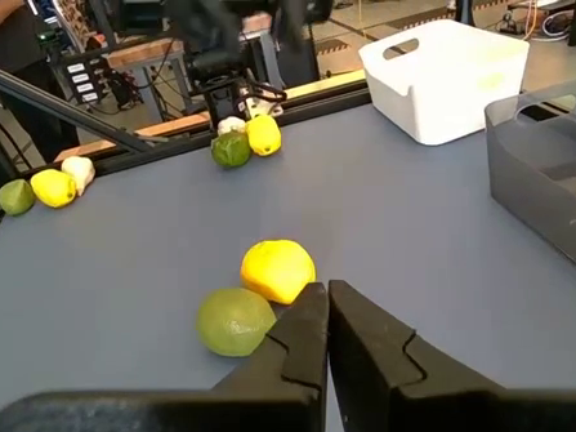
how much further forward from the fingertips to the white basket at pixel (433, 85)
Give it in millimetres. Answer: Around 392 millimetres to go.
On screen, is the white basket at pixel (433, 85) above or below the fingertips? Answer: In the picture, the white basket at pixel (433, 85) is above the fingertips.
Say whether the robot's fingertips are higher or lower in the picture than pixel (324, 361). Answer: In the picture, the robot's fingertips appear higher than pixel (324, 361).
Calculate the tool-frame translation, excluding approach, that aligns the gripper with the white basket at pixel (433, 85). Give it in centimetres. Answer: Shift 15.8 centimetres to the right and 4.7 centimetres up.
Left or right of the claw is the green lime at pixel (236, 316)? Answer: It's left for the green lime at pixel (236, 316).
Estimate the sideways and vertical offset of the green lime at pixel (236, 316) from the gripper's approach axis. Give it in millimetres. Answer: To line the gripper up with the green lime at pixel (236, 316) in its own frame, it should move 41 millimetres to the left and 100 millimetres down.
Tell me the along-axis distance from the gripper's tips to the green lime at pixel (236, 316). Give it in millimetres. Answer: It's 156 millimetres.
